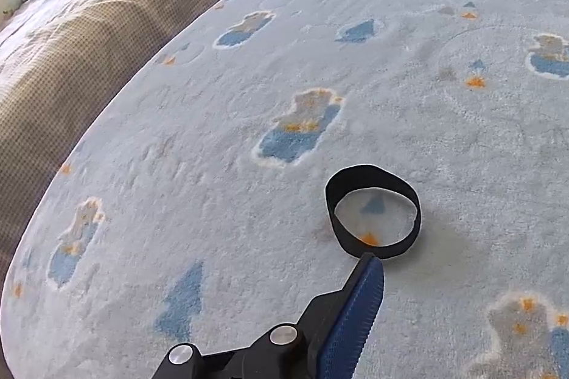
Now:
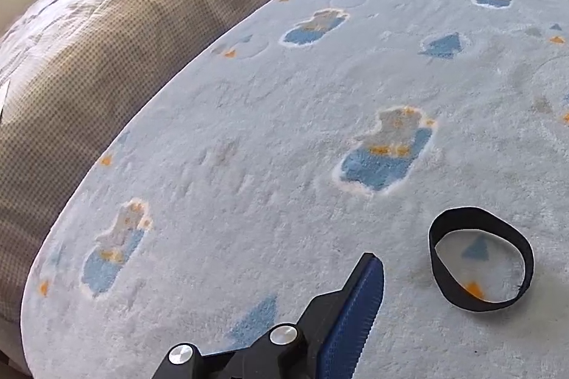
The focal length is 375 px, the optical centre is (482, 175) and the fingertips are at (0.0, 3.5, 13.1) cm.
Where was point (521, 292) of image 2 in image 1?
[412, 240]
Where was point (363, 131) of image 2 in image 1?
[280, 113]
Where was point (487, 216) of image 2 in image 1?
[381, 174]
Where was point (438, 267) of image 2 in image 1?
[335, 221]
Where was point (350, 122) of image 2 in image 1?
[270, 107]
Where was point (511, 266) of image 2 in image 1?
[406, 218]
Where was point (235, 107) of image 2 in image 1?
[173, 107]
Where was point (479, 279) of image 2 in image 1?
[375, 231]
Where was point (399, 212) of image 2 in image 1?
[307, 178]
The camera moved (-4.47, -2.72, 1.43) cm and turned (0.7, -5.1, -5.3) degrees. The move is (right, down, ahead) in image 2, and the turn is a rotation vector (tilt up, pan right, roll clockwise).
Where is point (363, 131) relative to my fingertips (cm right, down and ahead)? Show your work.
Match in image 1: (280, 113)
Lens distortion: too large to triangulate
Depth by eye ≈ 26.3 cm
Right of the camera ≈ -8.7 cm
Down from the camera ≈ -3.2 cm
From the fingertips = (right, down, depth) - fingertips = (-8.7, -3.2, 26.3) - (0.0, 3.5, 13.1) = (-8.7, -6.7, 13.2) cm
Between the fingers? no
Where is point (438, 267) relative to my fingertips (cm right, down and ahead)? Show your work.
Match in image 1: (335, 221)
Lens distortion: too large to triangulate
Depth by eye ≈ 18.8 cm
Right of the camera = (x - centre x) · depth / focal length = (438 - 482) · 18.8 / 375 = -2.2 cm
Down from the camera = (y - centre y) · depth / focal length = (267 - 175) · 18.8 / 375 = 4.6 cm
From the fingertips = (right, down, depth) - fingertips = (-2.2, 4.6, 18.8) - (0.0, 3.5, 13.1) = (-2.2, 1.1, 5.7) cm
Between the fingers? no
